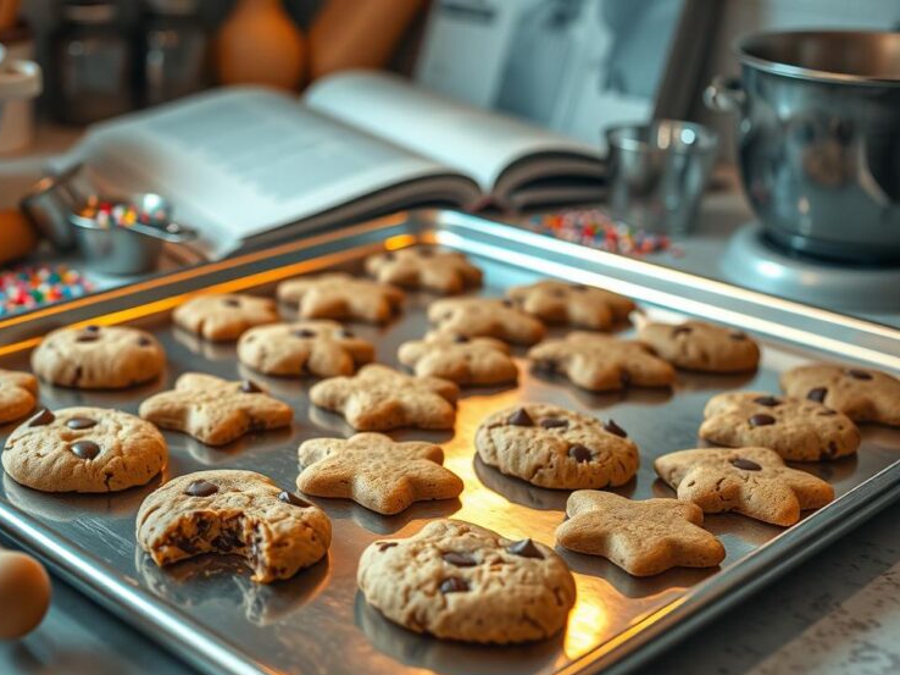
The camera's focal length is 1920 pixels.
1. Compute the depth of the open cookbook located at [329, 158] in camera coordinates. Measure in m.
1.20 meters
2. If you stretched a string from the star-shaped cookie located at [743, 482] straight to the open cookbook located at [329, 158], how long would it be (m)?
0.44 meters
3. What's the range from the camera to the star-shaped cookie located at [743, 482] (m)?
0.84 meters
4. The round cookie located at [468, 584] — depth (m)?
0.75 meters
